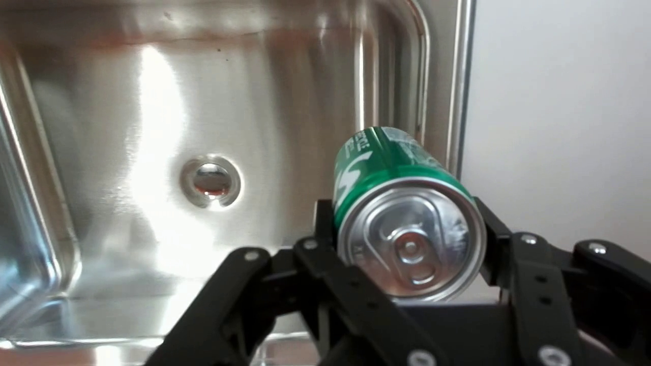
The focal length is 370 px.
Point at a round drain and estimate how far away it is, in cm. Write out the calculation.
Pixel: (209, 173)
Edges: (180, 182), (239, 180)
Apparent size = √((239 - 180)² + (182 - 180)²) = 59 px
Physical size ≈ 6.5 cm
Depth = focal length × physical size / apparent size = 370 × 6.5 / 59 = 40.8 cm
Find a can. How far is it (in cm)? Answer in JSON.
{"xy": [410, 226], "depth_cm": 13.3}
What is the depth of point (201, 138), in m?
0.390
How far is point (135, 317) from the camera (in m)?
0.426
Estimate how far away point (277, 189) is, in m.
0.409
